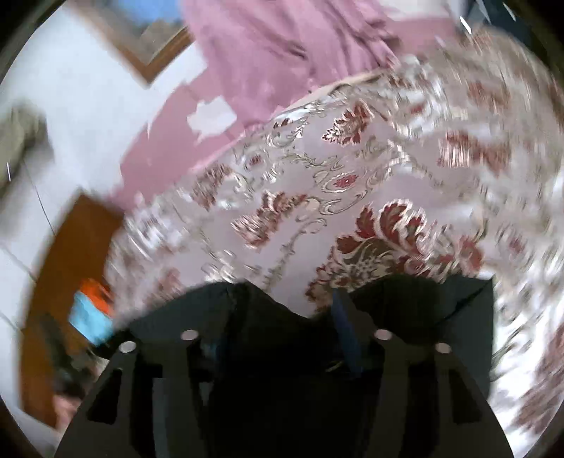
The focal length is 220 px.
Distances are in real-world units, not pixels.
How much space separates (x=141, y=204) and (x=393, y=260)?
142.2cm

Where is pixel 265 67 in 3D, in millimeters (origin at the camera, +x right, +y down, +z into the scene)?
(-61, -580, 568)

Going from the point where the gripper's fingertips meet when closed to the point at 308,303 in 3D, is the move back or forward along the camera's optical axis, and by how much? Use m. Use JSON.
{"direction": "forward", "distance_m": 0.094}

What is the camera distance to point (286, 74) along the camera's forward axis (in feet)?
1.96

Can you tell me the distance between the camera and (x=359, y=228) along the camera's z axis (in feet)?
0.73

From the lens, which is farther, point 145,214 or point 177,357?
point 145,214

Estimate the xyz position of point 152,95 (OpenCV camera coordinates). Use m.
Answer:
(-0.561, -0.606, 0.646)

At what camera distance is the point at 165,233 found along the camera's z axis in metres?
0.71

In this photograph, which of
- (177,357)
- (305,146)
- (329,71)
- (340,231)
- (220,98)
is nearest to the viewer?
(177,357)

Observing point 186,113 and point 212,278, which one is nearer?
point 212,278

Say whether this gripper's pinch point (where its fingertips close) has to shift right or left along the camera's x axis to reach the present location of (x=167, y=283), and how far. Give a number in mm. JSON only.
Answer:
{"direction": "left", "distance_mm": 249}

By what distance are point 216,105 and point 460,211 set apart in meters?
0.88

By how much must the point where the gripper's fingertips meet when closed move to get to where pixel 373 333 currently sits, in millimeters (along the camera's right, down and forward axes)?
(34, 0, -57)

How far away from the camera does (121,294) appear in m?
0.77

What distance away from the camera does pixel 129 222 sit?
994mm

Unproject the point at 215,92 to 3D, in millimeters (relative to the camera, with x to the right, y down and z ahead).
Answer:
(-267, -569, 680)

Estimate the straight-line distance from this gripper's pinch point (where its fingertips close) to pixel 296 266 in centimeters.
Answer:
13.3

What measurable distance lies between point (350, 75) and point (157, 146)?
898mm

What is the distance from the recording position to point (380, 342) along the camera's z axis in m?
0.07

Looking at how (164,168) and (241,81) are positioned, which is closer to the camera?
(241,81)

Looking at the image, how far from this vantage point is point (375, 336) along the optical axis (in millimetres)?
70

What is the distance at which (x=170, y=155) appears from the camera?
90.3 cm

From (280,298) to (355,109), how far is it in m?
0.47

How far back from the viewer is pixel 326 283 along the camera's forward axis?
216 millimetres

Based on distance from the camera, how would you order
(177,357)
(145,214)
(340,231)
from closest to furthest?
1. (177,357)
2. (340,231)
3. (145,214)

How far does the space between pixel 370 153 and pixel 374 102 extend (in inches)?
8.25

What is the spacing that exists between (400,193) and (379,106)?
326 millimetres
